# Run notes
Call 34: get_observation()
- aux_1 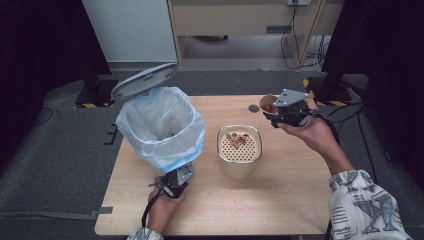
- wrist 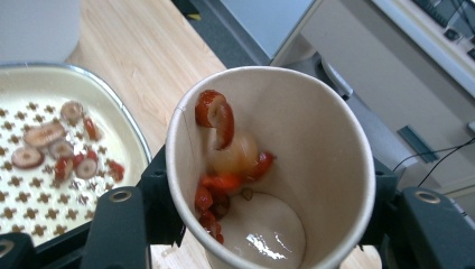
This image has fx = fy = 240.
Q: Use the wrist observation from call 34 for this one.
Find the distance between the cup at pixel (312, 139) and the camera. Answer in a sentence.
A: It's roughly 106 mm from the lens.
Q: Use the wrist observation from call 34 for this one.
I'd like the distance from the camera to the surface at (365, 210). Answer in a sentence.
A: It's roughly 66 mm from the lens.
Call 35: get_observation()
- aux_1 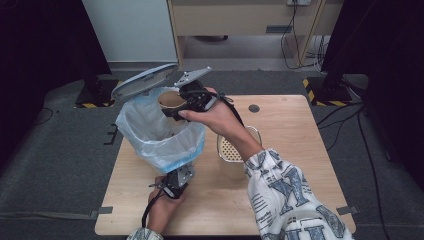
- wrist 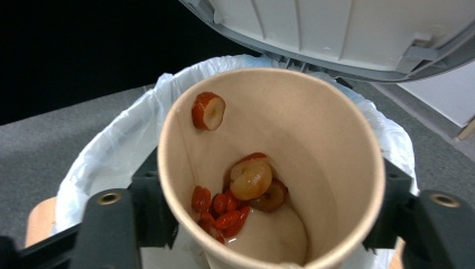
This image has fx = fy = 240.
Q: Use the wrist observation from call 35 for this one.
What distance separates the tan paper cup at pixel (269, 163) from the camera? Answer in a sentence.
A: I'd say 146 mm.
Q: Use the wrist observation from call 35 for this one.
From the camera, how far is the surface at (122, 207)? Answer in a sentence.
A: Its depth is about 62 mm.
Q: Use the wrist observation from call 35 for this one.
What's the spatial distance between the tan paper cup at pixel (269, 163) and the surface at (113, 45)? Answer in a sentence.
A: I'd say 1040 mm.
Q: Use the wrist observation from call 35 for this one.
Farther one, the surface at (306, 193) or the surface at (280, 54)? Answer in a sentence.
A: I think the surface at (280, 54).
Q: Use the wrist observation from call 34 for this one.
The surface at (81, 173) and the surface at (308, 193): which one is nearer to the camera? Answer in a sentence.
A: It looks like the surface at (308, 193) is nearer.
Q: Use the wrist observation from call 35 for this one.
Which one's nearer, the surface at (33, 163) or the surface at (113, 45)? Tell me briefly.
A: The surface at (113, 45), by the look of it.
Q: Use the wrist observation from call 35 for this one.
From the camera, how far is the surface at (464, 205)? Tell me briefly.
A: 60 mm, roughly.
